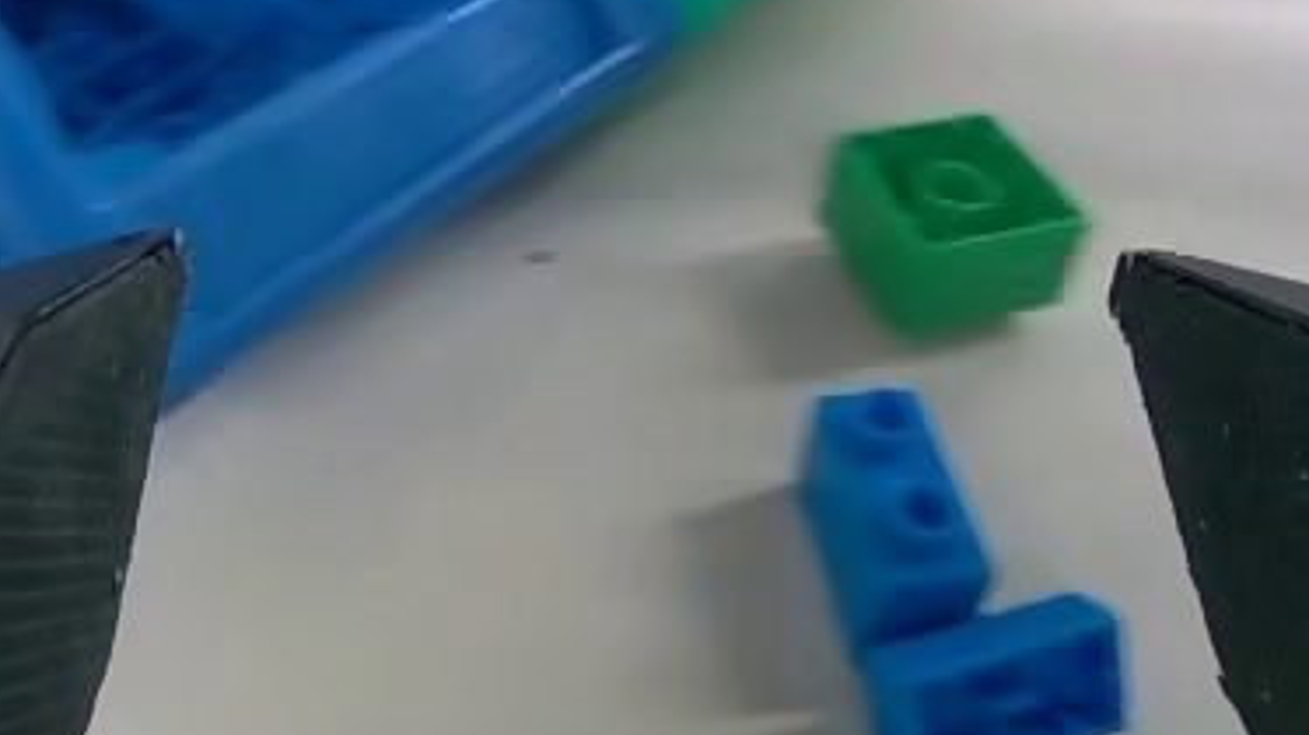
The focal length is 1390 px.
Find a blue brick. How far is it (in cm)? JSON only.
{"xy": [950, 596], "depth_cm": 17.1}
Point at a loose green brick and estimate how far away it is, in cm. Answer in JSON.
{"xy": [957, 215], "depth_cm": 22.6}
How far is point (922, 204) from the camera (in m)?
0.229
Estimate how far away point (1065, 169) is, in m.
0.265
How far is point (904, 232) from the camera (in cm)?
22.1
